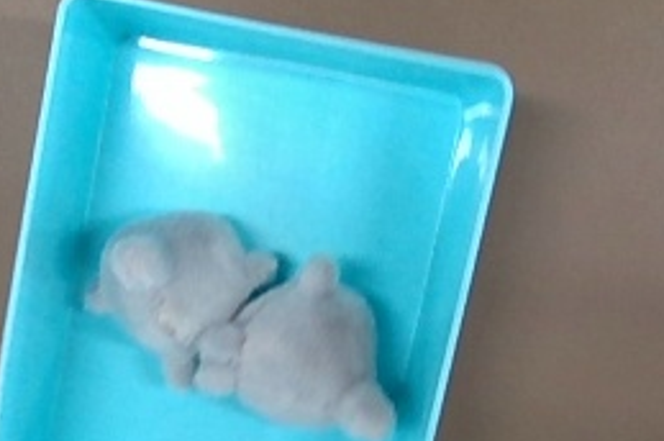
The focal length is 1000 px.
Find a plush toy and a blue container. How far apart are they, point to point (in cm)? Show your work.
Plush toy: pixel (175, 273), depth: about 56.3 cm
Blue container: pixel (347, 149), depth: about 62.0 cm
Offset across the image: about 12.8 cm
Depth offset = 62.0 - 56.3 = 5.7 cm
Distance = sqrt(offset across the image^2 + depth offset^2) = sqrt(12.8^2 + 5.7^2) = 14.0 cm
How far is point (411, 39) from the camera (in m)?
0.61
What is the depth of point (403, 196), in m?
0.62
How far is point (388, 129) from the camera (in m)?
0.62
